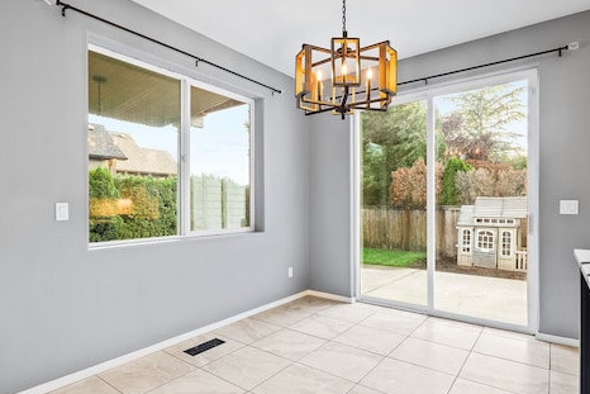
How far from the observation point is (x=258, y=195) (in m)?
4.00

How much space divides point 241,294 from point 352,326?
1182mm

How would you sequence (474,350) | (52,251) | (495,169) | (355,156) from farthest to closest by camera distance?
1. (355,156)
2. (495,169)
3. (474,350)
4. (52,251)

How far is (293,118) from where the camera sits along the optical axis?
14.4 ft

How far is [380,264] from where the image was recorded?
417 cm

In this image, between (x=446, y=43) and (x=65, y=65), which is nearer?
(x=65, y=65)

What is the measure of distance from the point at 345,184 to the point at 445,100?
1403 millimetres

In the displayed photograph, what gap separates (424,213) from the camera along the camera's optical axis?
3789mm

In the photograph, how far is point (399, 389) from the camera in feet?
7.33

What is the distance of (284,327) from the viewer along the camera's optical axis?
132 inches

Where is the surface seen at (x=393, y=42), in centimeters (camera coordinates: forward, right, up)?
(353, 97, 152)

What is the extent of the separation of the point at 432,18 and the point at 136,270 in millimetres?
3247

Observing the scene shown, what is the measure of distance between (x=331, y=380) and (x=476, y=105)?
293 centimetres

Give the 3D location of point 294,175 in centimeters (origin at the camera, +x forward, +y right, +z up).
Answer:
(438, -1, 26)

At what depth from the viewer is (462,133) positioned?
360 cm

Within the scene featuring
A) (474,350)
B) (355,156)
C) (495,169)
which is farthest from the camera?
(355,156)

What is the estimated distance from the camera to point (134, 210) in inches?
113

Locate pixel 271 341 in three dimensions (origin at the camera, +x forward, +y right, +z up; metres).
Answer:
(3.01, -0.21, -1.28)

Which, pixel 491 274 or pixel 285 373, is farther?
pixel 491 274

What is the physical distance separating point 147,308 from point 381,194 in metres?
2.75

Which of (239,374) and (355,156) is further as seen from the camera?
(355,156)

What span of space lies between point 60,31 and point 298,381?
9.41ft

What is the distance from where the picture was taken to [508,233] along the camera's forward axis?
11.0 ft
